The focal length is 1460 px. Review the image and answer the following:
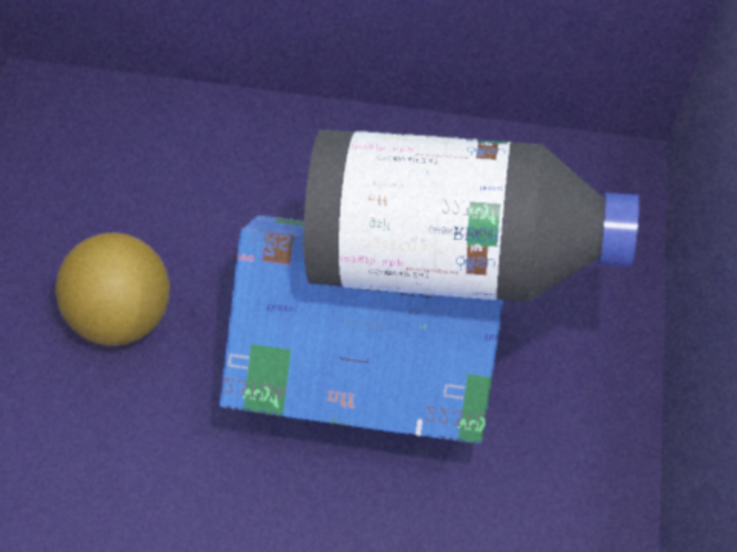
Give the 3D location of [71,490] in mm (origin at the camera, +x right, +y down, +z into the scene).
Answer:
(-144, 104, 699)

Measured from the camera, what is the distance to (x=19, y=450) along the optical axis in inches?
27.92

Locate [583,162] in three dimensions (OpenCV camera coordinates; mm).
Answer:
(120, -63, 830)

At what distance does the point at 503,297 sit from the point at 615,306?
0.179 meters

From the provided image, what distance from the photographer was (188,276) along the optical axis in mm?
772

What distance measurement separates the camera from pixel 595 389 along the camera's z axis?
0.750m

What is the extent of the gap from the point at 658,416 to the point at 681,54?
0.193 meters

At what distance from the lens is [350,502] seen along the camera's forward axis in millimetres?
706

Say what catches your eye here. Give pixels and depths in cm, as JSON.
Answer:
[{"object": "ball", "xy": [112, 289], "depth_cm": 70.3}, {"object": "bottle", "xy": [454, 217], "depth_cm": 59.3}, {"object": "box", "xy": [353, 346], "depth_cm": 66.8}]

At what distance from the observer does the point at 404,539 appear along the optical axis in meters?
0.697

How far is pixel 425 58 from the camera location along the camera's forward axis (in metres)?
0.809

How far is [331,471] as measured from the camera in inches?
28.12

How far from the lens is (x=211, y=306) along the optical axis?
30.02 inches
